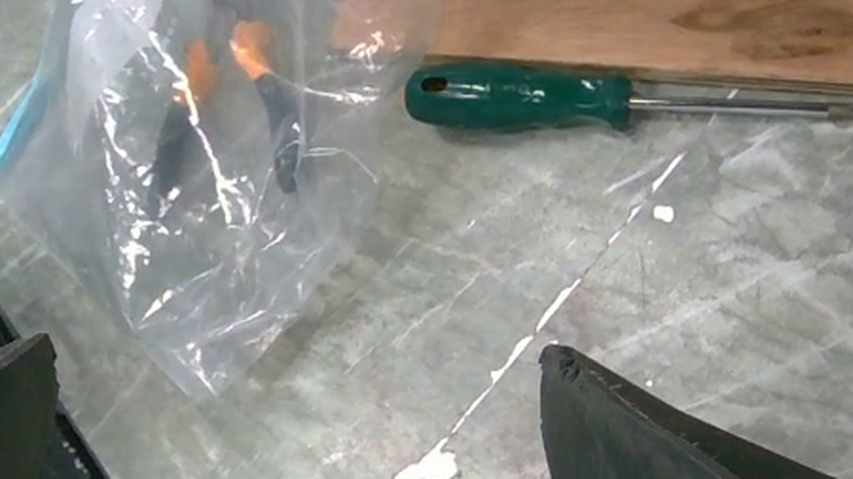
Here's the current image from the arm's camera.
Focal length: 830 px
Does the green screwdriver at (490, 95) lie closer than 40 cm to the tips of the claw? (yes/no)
Yes.

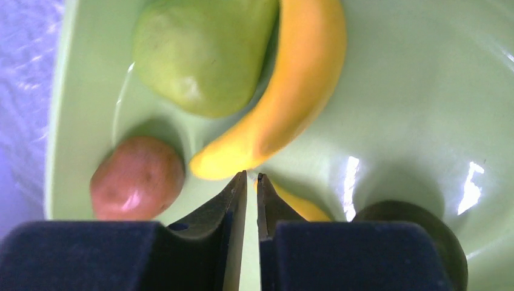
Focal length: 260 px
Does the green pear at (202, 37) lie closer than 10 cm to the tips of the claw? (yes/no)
Yes.

